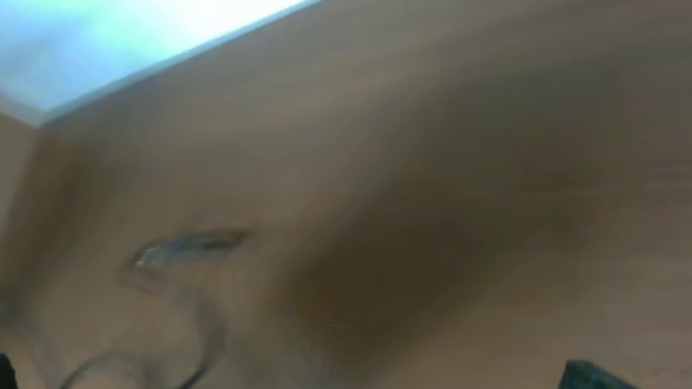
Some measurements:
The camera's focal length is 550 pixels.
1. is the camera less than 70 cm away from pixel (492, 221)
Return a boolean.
true
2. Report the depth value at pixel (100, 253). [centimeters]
approx. 69.6 cm
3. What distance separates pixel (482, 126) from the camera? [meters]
approx. 0.389 m
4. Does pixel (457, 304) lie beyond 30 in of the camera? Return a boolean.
false
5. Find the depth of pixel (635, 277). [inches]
approx. 11.6 in
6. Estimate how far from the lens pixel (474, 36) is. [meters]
approx. 0.424 m
